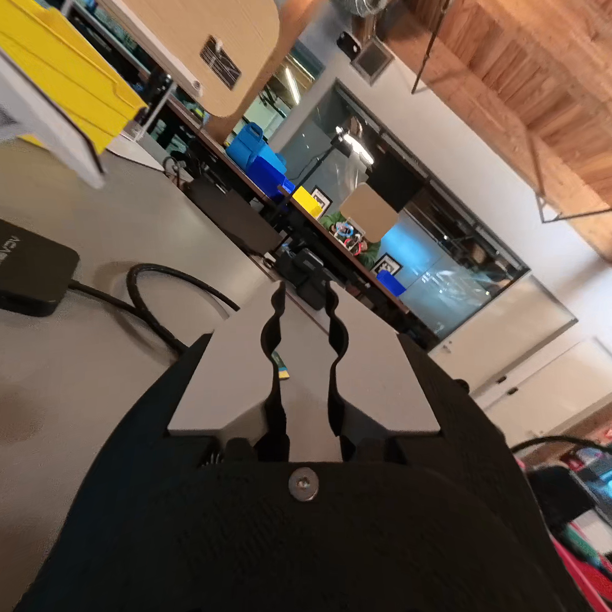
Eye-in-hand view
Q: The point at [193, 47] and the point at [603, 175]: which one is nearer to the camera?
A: the point at [193, 47]
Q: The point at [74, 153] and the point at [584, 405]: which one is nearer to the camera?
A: the point at [74, 153]
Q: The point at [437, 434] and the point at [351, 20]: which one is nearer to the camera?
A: the point at [437, 434]
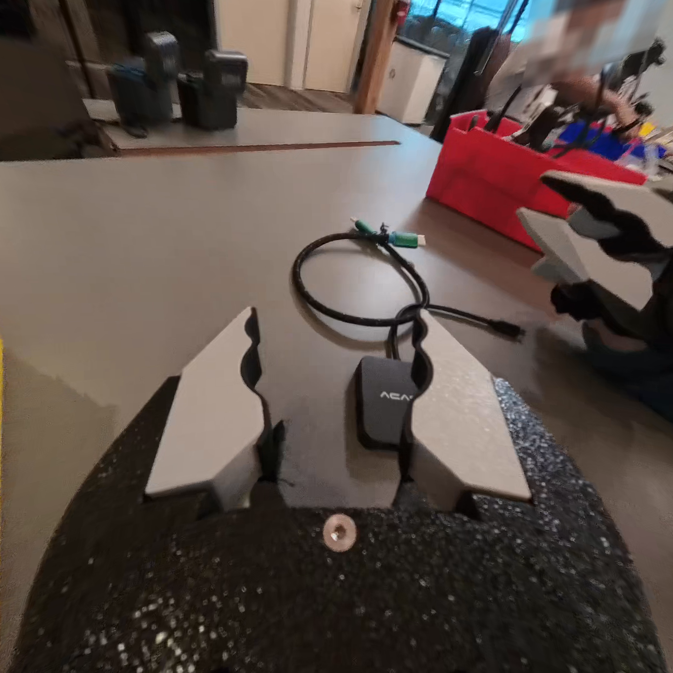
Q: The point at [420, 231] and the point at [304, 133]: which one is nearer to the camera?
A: the point at [420, 231]
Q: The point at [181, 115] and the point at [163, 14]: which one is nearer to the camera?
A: the point at [181, 115]
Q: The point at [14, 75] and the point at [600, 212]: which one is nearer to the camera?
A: the point at [600, 212]
